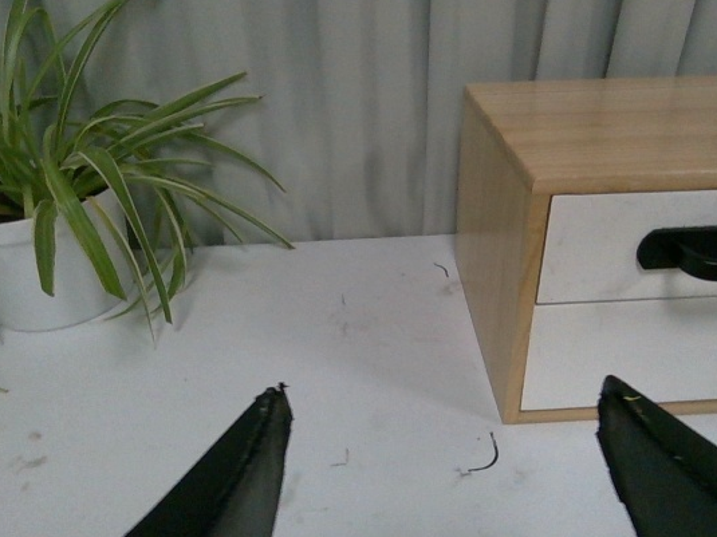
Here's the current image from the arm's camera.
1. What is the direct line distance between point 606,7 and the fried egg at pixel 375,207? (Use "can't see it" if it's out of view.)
can't see it
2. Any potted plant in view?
yes
